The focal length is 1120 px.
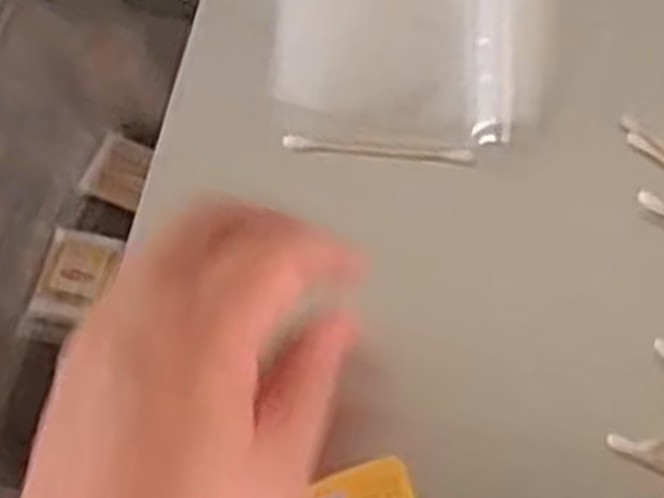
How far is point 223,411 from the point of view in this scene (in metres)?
0.283

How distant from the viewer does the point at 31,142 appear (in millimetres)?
775

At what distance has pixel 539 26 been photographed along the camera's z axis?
0.410 meters

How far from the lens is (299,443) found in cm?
30.6

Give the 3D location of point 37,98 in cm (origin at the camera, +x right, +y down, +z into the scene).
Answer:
(-20.0, -10.3, 77.7)

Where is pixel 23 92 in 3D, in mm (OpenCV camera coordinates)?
(-208, -106, 772)

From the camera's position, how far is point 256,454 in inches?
11.47

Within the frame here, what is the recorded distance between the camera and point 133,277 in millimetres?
308

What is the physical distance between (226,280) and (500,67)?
0.162 m

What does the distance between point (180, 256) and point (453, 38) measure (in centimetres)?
17.0

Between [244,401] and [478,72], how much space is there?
18.1 centimetres

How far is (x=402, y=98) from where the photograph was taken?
424 mm

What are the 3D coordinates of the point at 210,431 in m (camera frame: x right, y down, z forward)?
(-0.030, 0.045, 0.280)

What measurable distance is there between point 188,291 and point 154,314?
0.034ft

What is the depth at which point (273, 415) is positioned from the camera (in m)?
0.302

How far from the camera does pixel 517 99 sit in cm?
40.9

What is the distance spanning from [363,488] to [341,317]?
68 millimetres

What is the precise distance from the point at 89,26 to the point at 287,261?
530mm
